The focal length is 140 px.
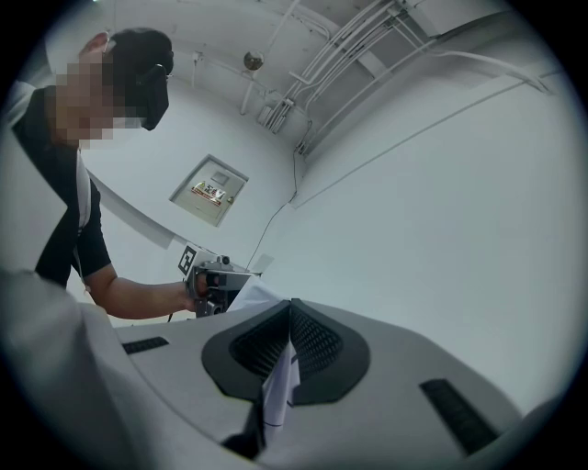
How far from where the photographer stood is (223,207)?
109.7cm

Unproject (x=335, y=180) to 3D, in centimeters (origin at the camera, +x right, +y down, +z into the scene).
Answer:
(25.2, -34.2, 83.3)

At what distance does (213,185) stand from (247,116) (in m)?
1.057

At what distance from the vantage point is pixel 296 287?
645 millimetres

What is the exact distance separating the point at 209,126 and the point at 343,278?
5.854 feet

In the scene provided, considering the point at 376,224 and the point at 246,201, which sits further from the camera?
the point at 246,201

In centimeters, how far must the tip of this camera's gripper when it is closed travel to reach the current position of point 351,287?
37.3

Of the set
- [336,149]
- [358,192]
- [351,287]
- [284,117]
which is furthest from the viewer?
[284,117]

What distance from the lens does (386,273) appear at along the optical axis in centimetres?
33.8

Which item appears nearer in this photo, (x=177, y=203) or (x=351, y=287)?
(x=351, y=287)

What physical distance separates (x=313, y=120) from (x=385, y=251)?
61.10 inches

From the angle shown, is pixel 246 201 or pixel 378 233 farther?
pixel 246 201

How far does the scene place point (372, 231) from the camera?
0.444 metres

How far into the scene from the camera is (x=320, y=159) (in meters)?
1.340

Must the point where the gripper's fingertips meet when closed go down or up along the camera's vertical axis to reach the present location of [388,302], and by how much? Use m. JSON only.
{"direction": "down", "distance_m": 0.120}

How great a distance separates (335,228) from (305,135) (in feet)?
4.476

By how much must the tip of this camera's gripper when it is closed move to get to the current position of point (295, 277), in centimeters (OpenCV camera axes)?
(0.3, 17.2, 59.2)

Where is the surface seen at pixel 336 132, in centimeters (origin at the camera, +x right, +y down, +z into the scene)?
(40.5, -101.5, 118.0)

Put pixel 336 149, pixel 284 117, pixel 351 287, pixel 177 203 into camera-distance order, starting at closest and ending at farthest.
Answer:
pixel 351 287, pixel 177 203, pixel 336 149, pixel 284 117

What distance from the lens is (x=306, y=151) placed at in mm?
1582

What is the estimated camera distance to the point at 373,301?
327 mm

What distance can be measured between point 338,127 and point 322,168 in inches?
19.93

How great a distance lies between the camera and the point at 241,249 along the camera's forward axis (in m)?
1.078

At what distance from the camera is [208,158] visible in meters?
1.077

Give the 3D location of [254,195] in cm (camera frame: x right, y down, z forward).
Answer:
(-37.7, -35.1, 122.4)

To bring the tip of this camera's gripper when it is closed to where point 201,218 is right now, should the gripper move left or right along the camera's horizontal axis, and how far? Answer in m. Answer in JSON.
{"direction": "left", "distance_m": 0.753}

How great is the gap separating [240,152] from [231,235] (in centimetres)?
84.2
